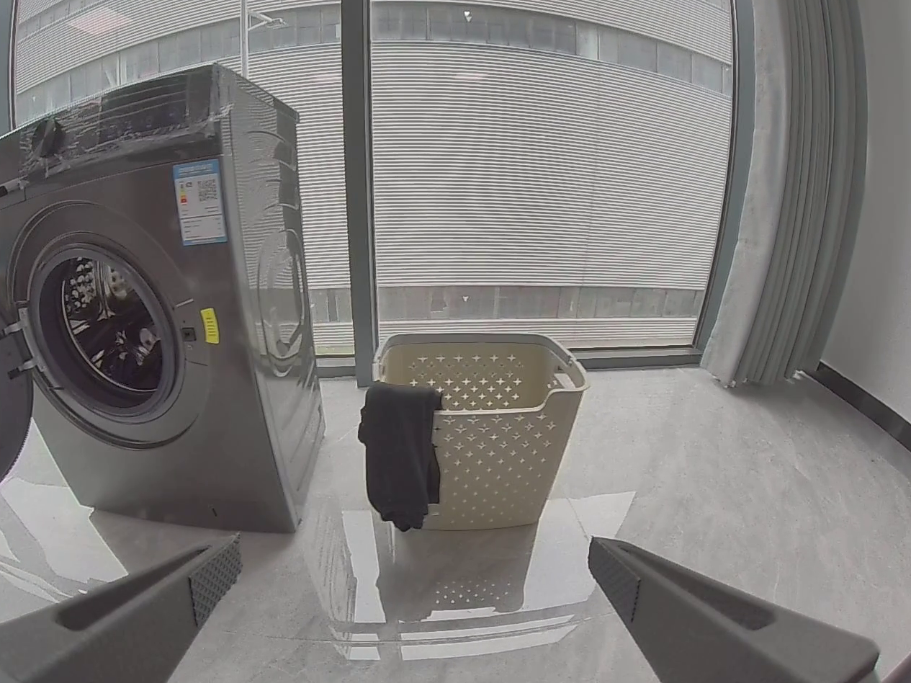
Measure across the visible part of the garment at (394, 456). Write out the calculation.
True size ≈ 11.3 cm
Edge pixels: (366, 456), (436, 457)
Size in the image = sqrt((436 - 366)^2 + (457 - 456)^2) = 70 px
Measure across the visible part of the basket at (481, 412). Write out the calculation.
True size ≈ 41.6 cm
Edge pixels: (481, 333), (481, 528)
Size in the image = 528 - 333 = 195 px
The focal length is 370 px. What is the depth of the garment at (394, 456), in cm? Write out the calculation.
Distance from the camera = focal length * true size / size in the image = 370 * 11.3 / 70 = 59.7 cm
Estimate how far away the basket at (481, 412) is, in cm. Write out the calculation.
Distance from the camera = focal length * true size / size in the image = 370 * 41.6 / 195 = 78.9 cm
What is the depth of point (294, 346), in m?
0.749
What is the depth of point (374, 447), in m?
0.589
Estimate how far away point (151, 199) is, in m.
0.432
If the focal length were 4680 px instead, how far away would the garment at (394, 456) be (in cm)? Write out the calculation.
Distance from the camera = focal length * true size / size in the image = 4680 * 11.3 / 70 = 755.5 cm
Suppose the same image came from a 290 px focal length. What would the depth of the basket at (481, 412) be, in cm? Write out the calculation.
Distance from the camera = focal length * true size / size in the image = 290 * 41.6 / 195 = 61.9 cm
